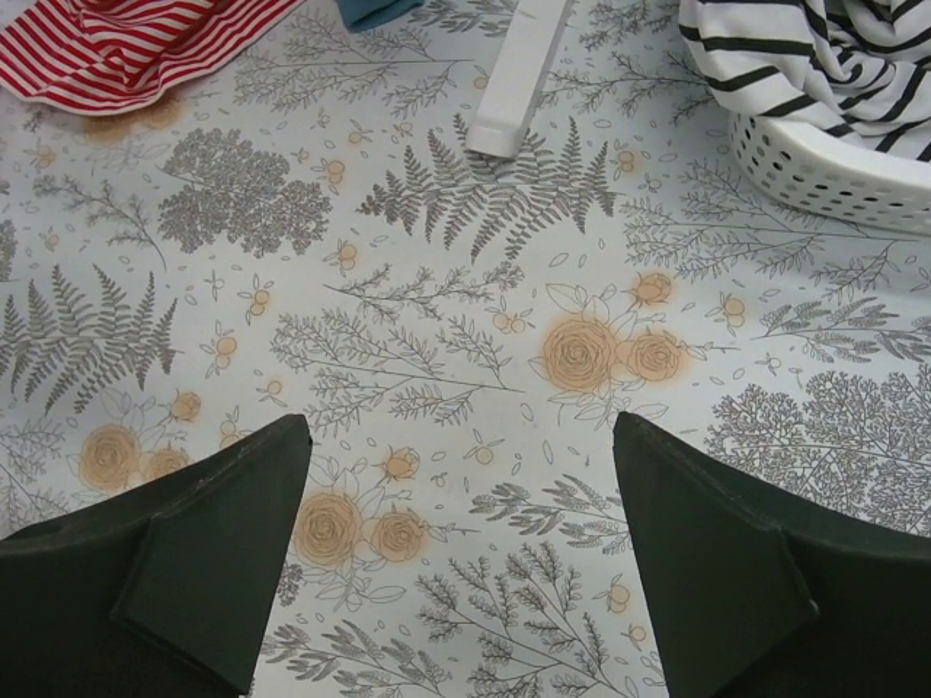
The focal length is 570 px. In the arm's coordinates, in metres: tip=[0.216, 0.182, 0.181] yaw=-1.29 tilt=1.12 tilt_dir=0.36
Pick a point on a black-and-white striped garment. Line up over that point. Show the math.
Black-and-white striped garment: at (829, 64)
Going straight down, the gripper lands at: (514, 464)
Gap right in the picture ≈ 0.152 m
Gap up in the picture ≈ 0.172 m
Picture right, in the arm's axes = (cos(yaw), sin(yaw)) = (cos(-1.29), sin(-1.29)) = (0.277, -0.961)
Picture up, in the arm's axes = (-sin(yaw), cos(yaw)) = (0.961, 0.277)
Move = gap right * picture right + gap up * picture up = 0.152 * (0.277, -0.961) + 0.172 * (0.961, 0.277) = (0.207, -0.098) m
Target = tip + move = (0.216, 0.182) + (0.207, -0.098) = (0.423, 0.084) m
Length of the move = sqrt(0.207^2 + (-0.098)^2) = 0.229 m
Lined up already (within 0.02 m)? 0.229 >= 0.02, so no
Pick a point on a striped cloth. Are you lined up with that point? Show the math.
Striped cloth: at (82, 57)
Going straight down, the gripper lands at: (514, 464)
Gap right in the picture ≈ -0.291 m
Gap up in the picture ≈ 0.275 m
Picture right, in the arm's axes = (cos(yaw), sin(yaw)) = (cos(-1.29), sin(-1.29)) = (0.277, -0.961)
Picture up, in the arm's axes = (-sin(yaw), cos(yaw)) = (0.961, 0.277)
Move = gap right * picture right + gap up * picture up = -0.291 * (0.277, -0.961) + 0.275 * (0.961, 0.277) = (0.184, 0.356) m
Target = tip + move = (0.216, 0.182) + (0.184, 0.356) = (0.400, 0.538) m
Length of the move = sqrt(0.184^2 + 0.356^2) = 0.401 m
Lined up (within 0.02 m)? 0.401 >= 0.02, so no
